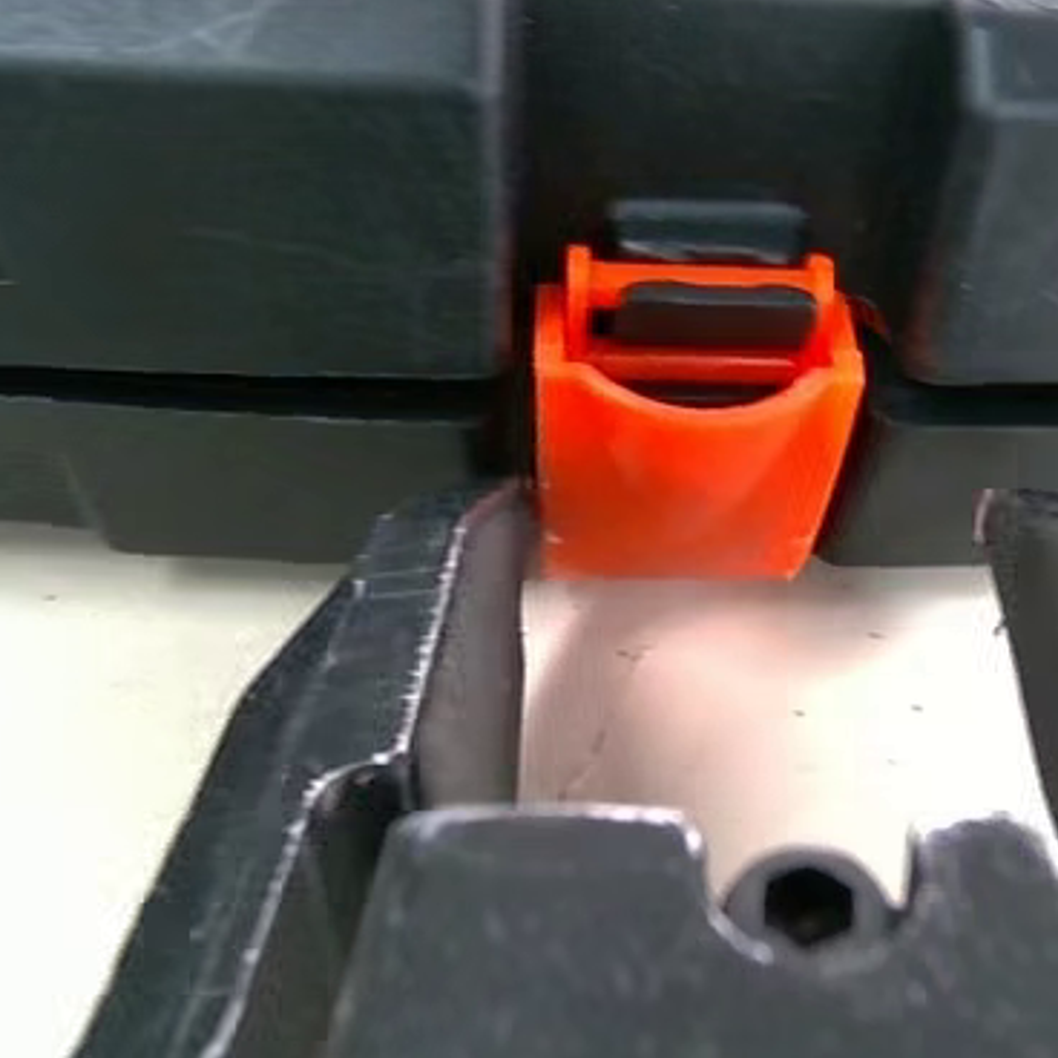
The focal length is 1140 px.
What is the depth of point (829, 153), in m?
0.09
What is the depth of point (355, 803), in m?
0.06
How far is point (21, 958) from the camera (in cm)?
9.8
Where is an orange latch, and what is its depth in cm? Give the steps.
Position in the image: (697, 444)
Edge pixels: (533, 412), (861, 412)
Size in the image = 861 − 533 = 328 px
True size ≈ 2.6 cm
Distance from the camera = focal length × true size / size in the image = 1140 × 2.6 / 328 = 9.0 cm
